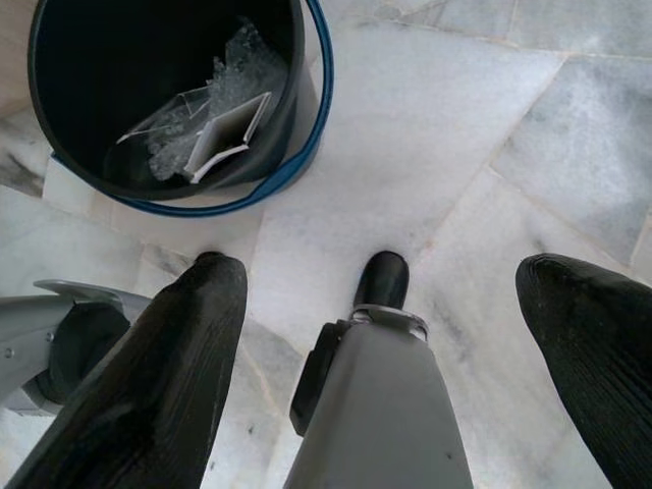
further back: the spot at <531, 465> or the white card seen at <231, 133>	spot at <531, 465>
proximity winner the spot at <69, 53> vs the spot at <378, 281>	spot at <69, 53>
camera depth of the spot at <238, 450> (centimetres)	68.0
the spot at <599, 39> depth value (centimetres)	58.2
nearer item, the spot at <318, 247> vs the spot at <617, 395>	spot at <617, 395>
